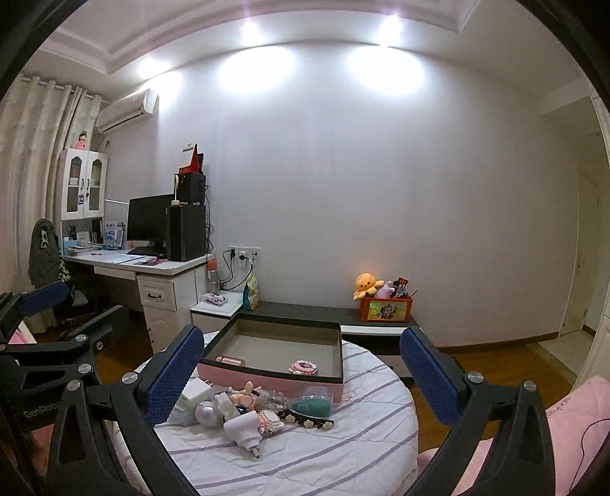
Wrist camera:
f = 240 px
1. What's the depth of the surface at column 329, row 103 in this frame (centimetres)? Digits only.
141.2
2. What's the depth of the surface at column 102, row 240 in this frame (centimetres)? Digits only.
180.9
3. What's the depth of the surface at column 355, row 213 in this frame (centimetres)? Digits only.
152.0
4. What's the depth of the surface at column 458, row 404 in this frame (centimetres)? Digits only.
5.5
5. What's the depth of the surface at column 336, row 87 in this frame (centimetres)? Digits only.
138.1
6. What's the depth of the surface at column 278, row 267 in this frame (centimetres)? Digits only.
164.5
